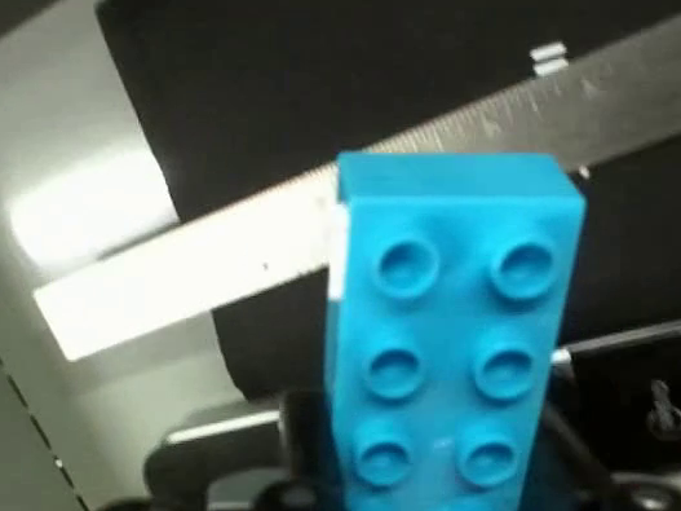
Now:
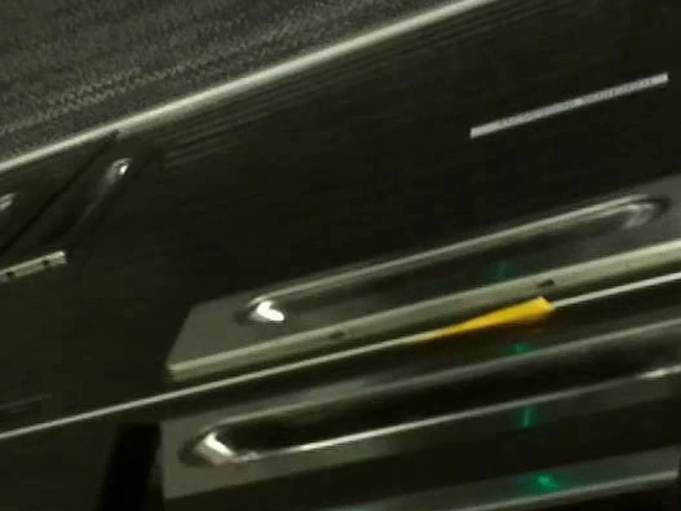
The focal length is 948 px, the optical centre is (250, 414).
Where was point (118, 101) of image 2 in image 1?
hidden
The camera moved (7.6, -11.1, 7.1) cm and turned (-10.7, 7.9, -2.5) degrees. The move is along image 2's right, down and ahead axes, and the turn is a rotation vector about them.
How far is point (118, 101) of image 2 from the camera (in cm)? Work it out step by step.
Match in image 1: hidden, so can't triangulate
Depth by eye ≈ 107.3 cm
